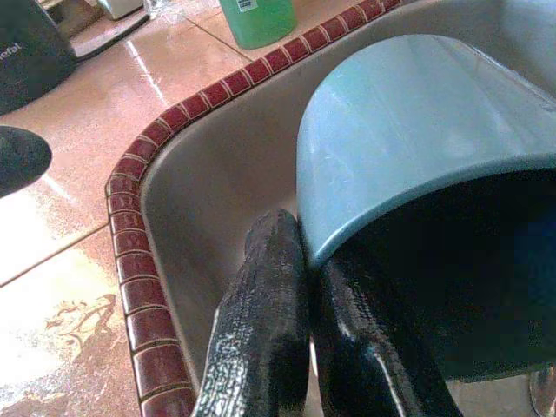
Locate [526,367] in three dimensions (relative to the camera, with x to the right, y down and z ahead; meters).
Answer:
(0.061, 0.039, 0.085)

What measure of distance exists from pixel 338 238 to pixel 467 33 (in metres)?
0.291

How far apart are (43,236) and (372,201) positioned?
0.669 ft

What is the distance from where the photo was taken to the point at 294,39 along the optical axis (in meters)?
0.278

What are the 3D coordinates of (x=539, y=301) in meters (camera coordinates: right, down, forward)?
(0.067, 0.025, 0.090)

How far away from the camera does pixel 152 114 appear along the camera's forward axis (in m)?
0.258

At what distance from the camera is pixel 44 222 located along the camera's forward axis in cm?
20.7

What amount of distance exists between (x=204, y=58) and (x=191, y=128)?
73mm

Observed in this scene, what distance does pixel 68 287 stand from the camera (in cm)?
16.5

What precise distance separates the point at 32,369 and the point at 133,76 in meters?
0.258

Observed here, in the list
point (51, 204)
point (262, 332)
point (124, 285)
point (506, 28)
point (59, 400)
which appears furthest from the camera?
point (506, 28)

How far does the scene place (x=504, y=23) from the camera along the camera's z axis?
25.8cm

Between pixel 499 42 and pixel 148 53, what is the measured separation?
0.311m

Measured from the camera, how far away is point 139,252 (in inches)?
7.31

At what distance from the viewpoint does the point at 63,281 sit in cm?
16.8

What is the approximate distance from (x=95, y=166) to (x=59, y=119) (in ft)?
0.385

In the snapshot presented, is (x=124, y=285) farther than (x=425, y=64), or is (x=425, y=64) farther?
(x=124, y=285)

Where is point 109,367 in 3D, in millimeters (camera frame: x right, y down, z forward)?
(-63, 61, 132)

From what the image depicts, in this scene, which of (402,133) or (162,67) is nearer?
(402,133)

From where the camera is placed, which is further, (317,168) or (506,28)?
(506,28)

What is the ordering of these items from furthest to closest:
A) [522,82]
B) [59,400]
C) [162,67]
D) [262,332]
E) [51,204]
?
[162,67] > [51,204] > [59,400] > [522,82] > [262,332]

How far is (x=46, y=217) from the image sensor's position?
8.30 inches

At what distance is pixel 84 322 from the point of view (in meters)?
0.147
